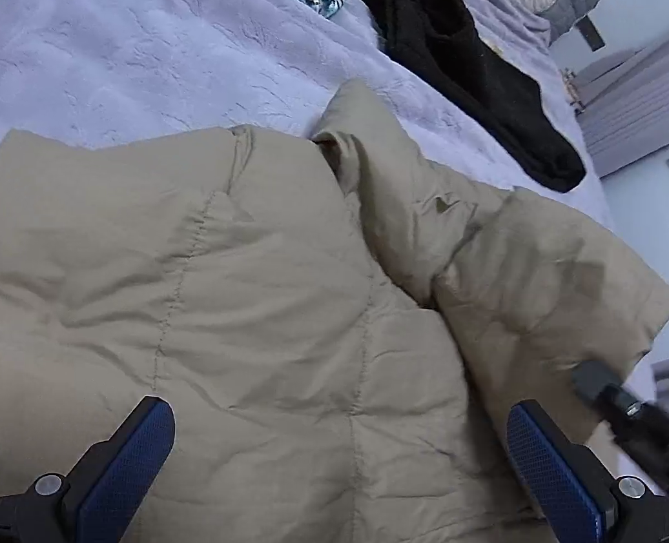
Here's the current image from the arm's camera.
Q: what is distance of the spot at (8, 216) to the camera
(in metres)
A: 0.107 m
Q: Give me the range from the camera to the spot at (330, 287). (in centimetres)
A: 19.1 cm
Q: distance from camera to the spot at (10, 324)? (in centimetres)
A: 10.2 cm
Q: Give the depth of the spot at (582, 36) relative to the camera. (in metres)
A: 1.412 m
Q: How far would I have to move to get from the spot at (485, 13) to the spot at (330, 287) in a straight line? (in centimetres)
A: 106.4 cm
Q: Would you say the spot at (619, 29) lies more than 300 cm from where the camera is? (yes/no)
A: No
